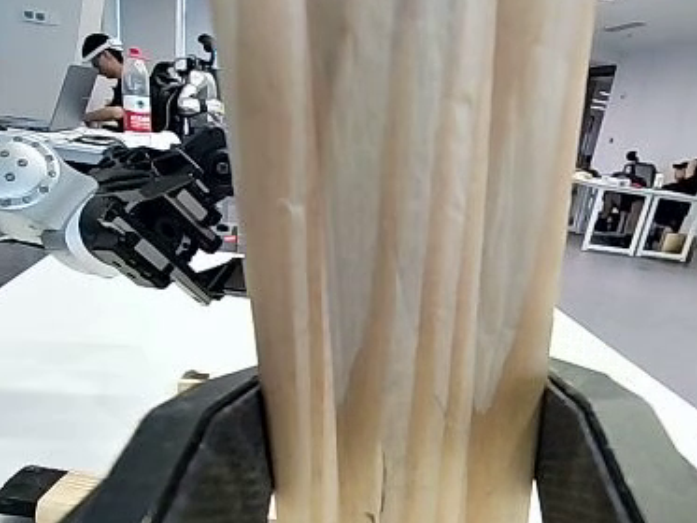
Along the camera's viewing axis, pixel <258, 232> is 3 inches out.
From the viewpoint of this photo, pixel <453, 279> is 3 inches away.
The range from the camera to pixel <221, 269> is 14 inches.
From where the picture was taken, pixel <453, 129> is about 3 inches away.
